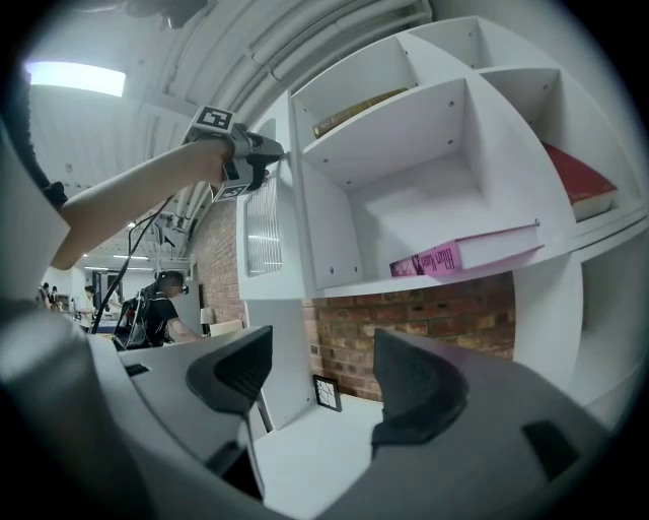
i need the depth for the spot at (415, 180)
Depth: 14.9 in.
Can you tell how far the spot at (202, 314) is from the camera?
Somewhere near 58.4 in.
The spot at (343, 353) — depth?
It's 22.1 in away.
What is the depth value of the spot at (361, 354)?
The depth is 20.4 in.
How much distance separates the camera from the spot at (334, 299)?
Estimated at 23.8 in.
Camera-to-spot at (181, 240) range?
I'd say 107.2 in.
Let me know the depth of the spot at (311, 223).
It's roughly 12.0 in from the lens.
If you measured straight from the spot at (334, 299) to the spot at (311, 223) with a ruler, what would you get?
15.4 in or so.
